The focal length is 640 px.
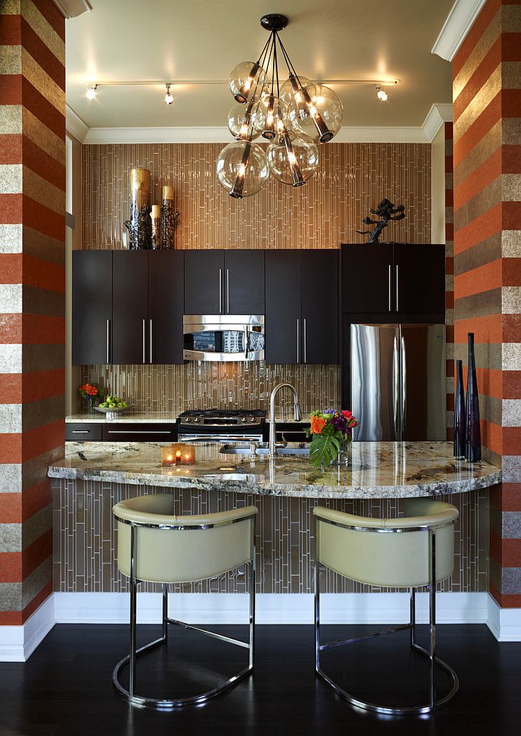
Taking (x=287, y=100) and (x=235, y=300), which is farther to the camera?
(x=235, y=300)

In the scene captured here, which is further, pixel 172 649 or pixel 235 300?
pixel 235 300

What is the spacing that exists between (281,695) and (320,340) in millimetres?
3336

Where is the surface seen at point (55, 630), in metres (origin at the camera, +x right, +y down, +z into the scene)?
(-1.04, 1.33, 3.25)

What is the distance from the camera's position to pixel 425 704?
255 cm

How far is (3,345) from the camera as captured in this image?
2.92 m

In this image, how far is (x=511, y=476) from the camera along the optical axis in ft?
10.1

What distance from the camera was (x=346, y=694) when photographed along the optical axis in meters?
2.60

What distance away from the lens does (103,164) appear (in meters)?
5.87

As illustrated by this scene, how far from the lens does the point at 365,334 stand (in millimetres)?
5223

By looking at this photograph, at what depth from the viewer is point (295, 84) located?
111 inches

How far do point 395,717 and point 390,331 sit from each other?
3.21 metres

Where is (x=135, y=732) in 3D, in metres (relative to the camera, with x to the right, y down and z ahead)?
(-0.46, 1.34, 2.36)

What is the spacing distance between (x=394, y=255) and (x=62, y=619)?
3.65m

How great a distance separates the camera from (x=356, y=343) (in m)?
5.24

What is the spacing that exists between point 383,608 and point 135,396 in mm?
3277

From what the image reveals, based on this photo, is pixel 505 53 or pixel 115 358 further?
pixel 115 358

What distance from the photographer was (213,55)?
13.9 feet

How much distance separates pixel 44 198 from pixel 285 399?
3.20 metres

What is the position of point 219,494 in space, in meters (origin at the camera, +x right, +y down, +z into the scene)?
(-0.21, 0.65, 3.30)

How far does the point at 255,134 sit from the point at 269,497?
70.2 inches
